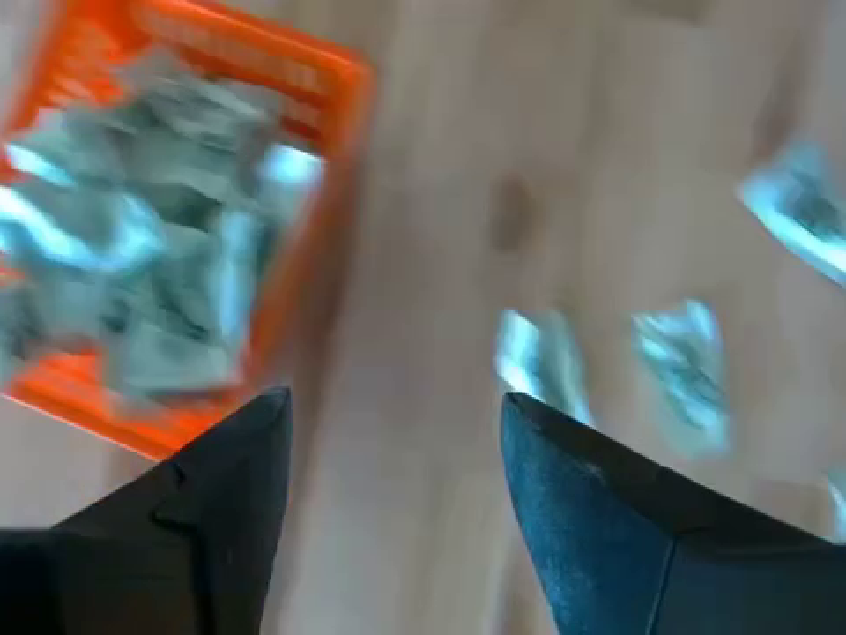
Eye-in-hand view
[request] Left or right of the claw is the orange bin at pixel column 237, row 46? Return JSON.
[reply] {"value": "left"}
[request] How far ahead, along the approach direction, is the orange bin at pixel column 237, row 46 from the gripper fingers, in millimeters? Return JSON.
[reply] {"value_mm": 136}
